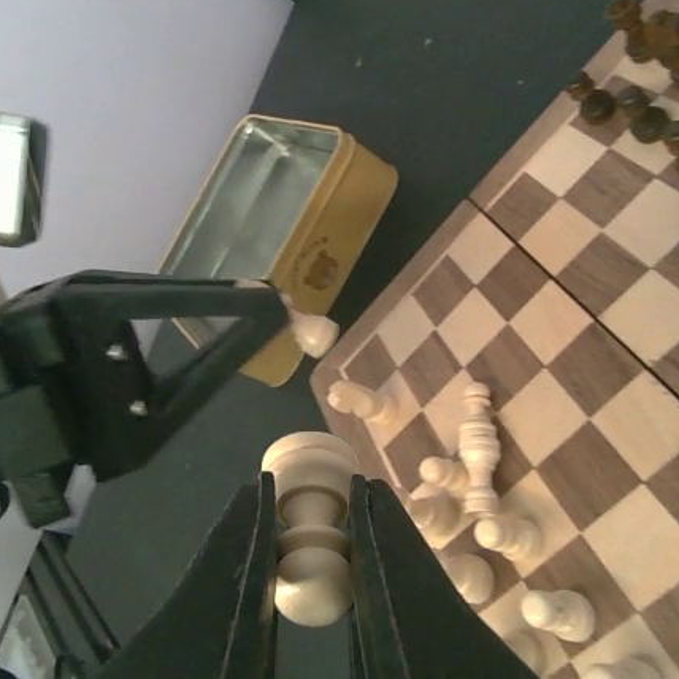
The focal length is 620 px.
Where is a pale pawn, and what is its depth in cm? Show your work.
Location: (562, 614)
Opposite edges: (557, 592), (557, 636)
Apparent span = 636 - 592 = 44 px
Actual span ≈ 1.5 cm
Distance = focal length * actual span / apparent span = 620 * 1.5 / 44 = 21.1 cm
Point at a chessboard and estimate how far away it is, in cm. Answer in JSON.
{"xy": [636, 346], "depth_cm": 23.6}
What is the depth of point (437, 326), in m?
0.320
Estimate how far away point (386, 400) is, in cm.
31.8
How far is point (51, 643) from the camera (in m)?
0.558
